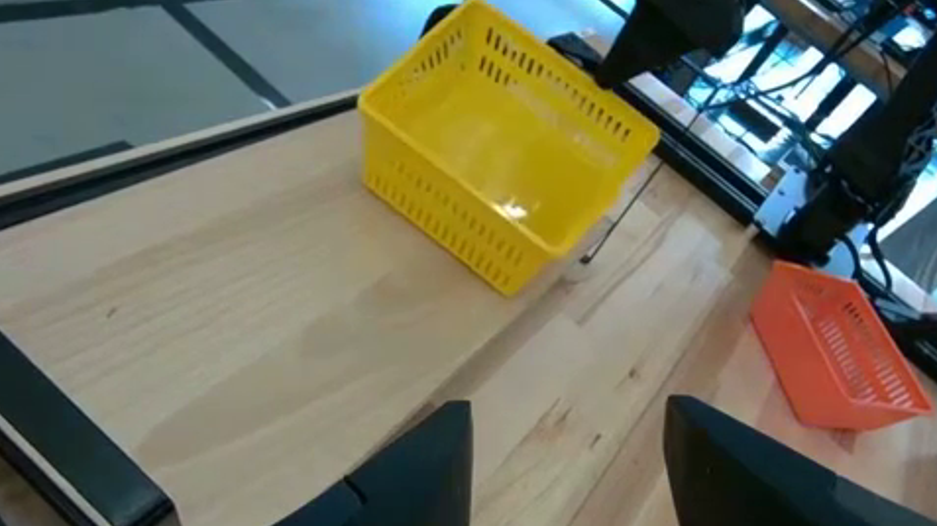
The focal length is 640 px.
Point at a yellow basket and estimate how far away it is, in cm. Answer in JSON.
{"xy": [505, 150], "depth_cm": 50.3}
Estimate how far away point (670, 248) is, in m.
0.63
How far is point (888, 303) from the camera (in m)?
0.71
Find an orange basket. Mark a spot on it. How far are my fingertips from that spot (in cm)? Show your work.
Where the fingertips would meet: at (568, 428), depth ≈ 11.0 cm
Orange basket: at (841, 326), depth ≈ 61.9 cm
Forward = object depth - fingertip depth = 61.9 - 11.0 = 50.9 cm
Right of the fingertips ≈ 31.5 cm
Down from the fingertips ≈ -1.0 cm
Total distance = √(forward² + right² + down²) = √(50.9² + 31.5² + (-1.0)²) = 59.9 cm
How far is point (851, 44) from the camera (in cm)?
160.7
